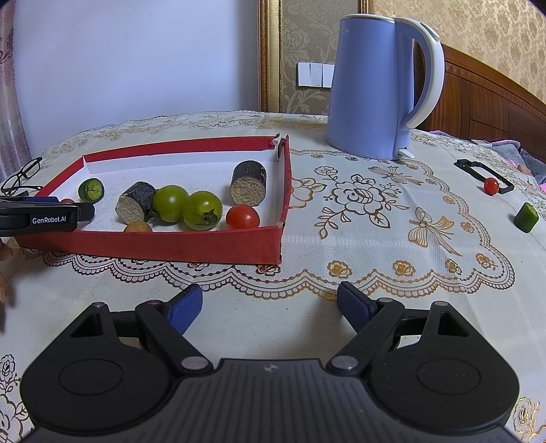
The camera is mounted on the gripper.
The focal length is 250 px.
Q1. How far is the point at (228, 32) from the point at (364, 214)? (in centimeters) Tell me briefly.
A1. 88.3 cm or so.

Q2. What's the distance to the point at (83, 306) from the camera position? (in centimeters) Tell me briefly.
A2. Around 14.5 cm.

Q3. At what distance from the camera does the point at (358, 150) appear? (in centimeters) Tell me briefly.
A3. Maybe 36.1 cm.

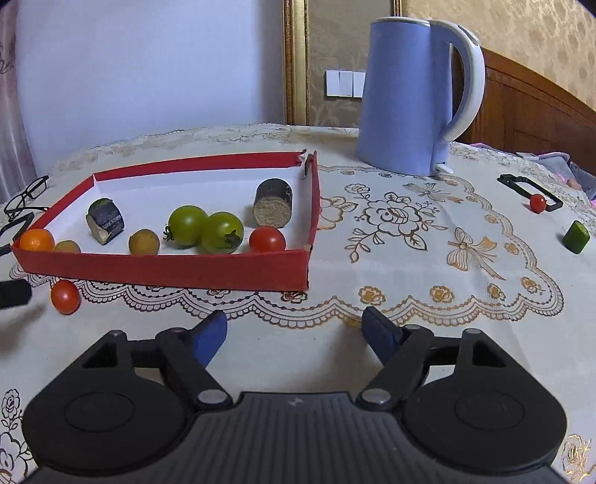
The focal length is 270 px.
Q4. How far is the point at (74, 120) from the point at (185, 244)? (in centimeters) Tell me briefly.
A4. 111.3 cm or so.

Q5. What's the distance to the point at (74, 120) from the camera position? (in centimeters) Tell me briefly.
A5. Around 78.5 cm.

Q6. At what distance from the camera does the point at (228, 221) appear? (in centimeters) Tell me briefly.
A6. Maybe 20.2 cm.

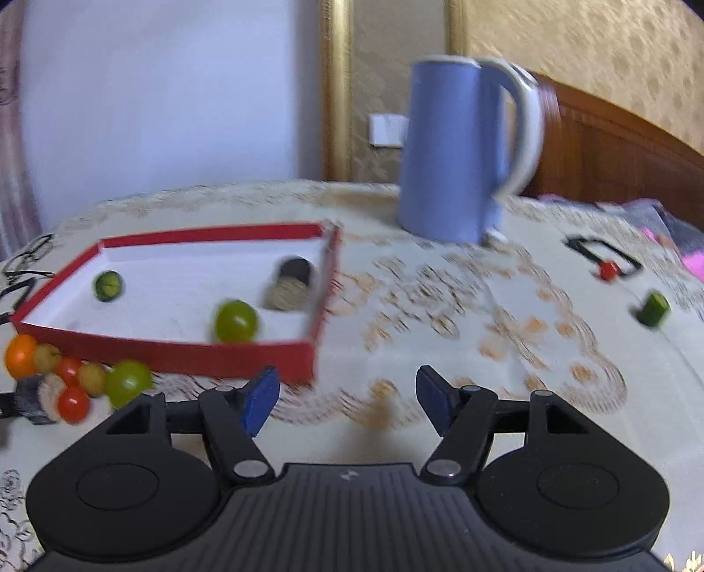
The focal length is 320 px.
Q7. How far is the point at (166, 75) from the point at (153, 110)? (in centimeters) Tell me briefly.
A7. 12.2 cm or so.

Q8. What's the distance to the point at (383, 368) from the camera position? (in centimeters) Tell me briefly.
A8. Around 21.1 cm.

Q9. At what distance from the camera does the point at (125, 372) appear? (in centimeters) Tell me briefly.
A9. Maybe 16.2 cm.

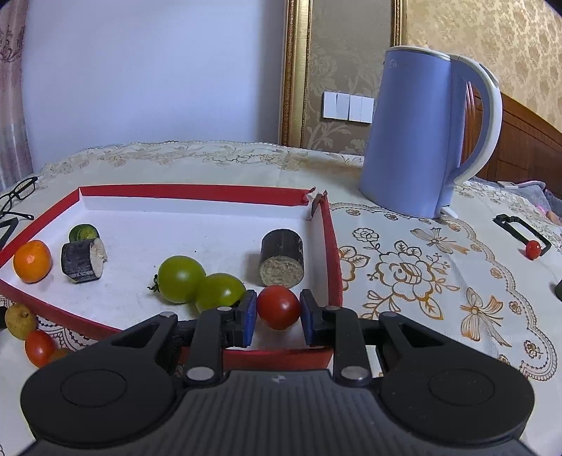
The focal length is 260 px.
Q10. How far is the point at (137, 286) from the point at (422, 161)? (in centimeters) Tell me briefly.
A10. 33.9 cm or so.

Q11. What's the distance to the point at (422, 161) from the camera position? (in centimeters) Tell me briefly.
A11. Around 28.7 cm.

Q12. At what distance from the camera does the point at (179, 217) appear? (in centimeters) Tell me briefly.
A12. Maybe 27.9 cm.

